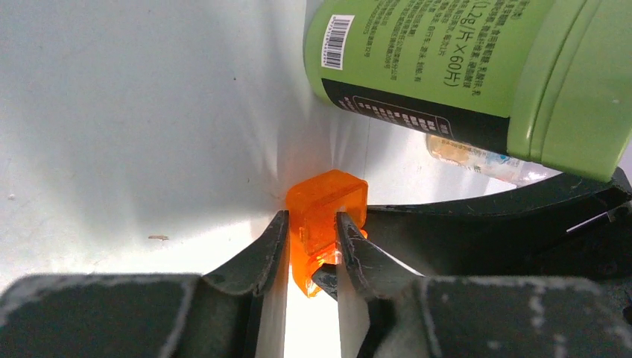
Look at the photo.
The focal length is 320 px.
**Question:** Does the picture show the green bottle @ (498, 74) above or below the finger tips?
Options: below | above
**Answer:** above

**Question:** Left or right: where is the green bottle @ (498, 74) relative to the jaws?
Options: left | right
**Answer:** right

